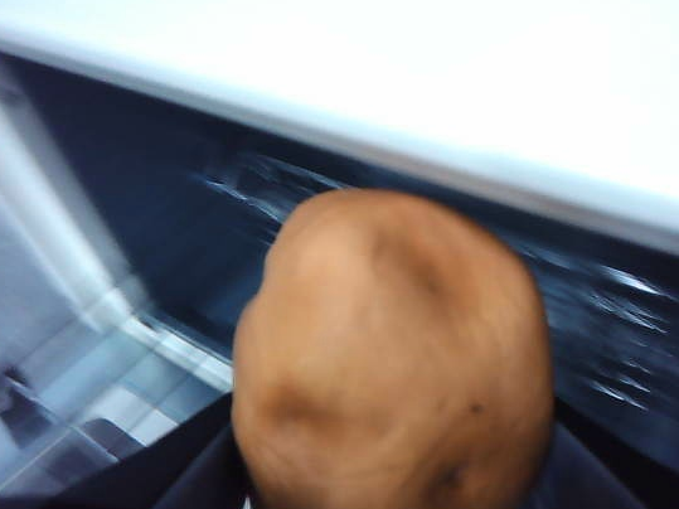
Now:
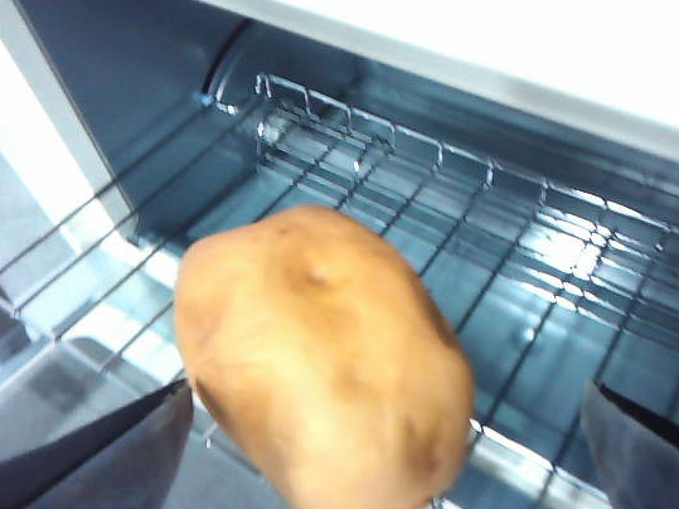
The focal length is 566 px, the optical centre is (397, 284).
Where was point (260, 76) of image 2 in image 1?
[270, 162]
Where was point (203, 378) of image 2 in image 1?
moved
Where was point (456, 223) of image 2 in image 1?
hidden
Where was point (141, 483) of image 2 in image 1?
on the gripper
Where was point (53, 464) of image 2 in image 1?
on the gripper
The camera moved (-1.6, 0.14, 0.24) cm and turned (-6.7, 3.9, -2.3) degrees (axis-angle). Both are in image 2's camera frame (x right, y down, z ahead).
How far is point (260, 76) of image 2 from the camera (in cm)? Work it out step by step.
Match in image 1: (270, 162)
Lens distortion: small
With the camera's turn undone = (270, 162) rotated by (6.7, -3.9, 2.3) degrees = (230, 82)
Shift in x = 230 - 260 = -30 px
Pixels from centre = 230 - 397 = -167 px
Depth = (focal length × move right - pixels from centre × move ahead) / shift = (566 × (-1.6) - (-167) × 0.24) / (-30) = (-905.6 - (-40.08)) / (-30) = -865.52 / (-30) = 28.9 cm
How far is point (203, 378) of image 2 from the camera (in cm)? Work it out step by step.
Match in image 1: it moved, so can't triangulate
Estimated depth ≈ 12.0 cm
